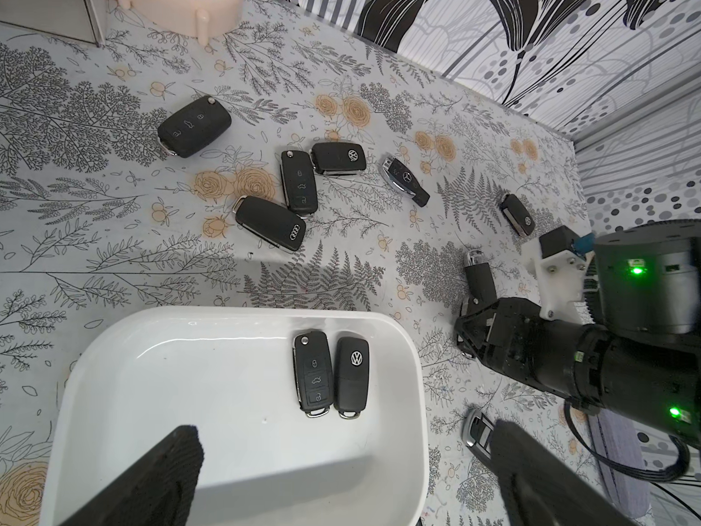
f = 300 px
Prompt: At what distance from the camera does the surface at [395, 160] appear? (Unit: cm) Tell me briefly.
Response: 38.5 cm from the camera.

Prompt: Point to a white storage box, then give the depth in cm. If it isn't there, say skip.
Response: [99, 366], 17.9 cm

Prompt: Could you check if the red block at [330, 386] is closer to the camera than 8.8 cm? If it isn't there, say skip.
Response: skip

